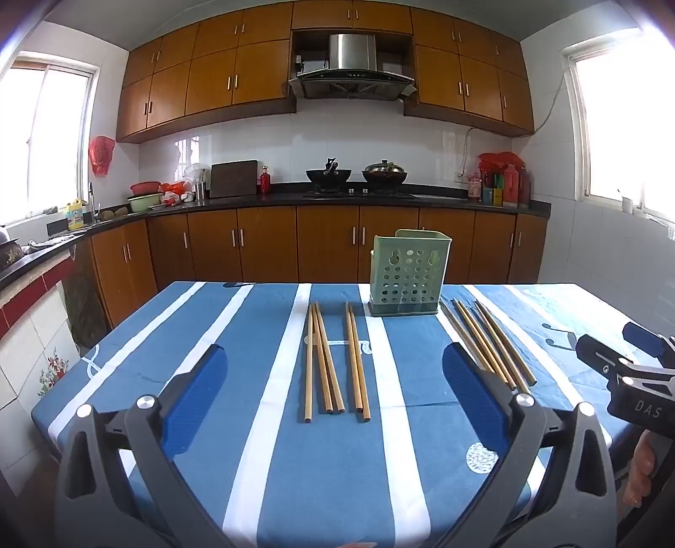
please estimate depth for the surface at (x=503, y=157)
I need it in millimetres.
Looks like 1700 mm.
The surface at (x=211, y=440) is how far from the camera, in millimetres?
191 mm.
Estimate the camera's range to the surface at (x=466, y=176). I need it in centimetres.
Close to 192.6 cm.
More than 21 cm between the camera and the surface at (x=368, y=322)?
yes
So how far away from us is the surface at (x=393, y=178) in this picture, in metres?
Approximately 1.612 m.
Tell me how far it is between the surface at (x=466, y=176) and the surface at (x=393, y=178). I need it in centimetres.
Roughly 83.3 cm.
